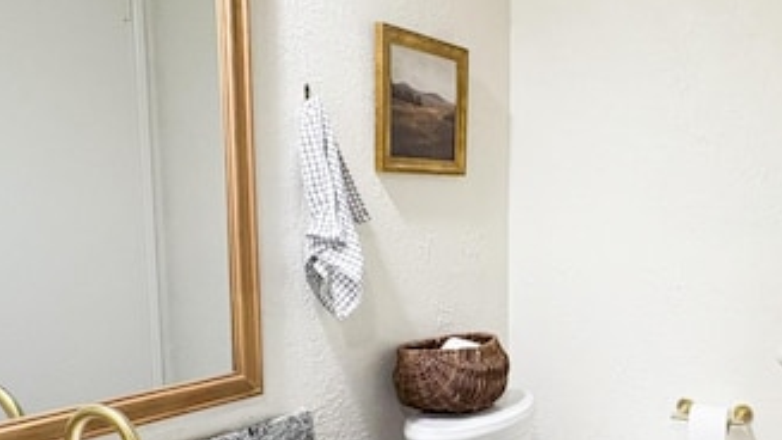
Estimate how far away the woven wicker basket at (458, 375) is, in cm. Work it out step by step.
Endpoints: (392, 374), (510, 374)
Physical size ~ 26.2 cm
Size in the image = 510 - 392 = 118 px
Focal length ~ 790 px
Distance from the camera = focal length * physical size / size in the image = 790 * 26.2 / 118 = 175.4 cm
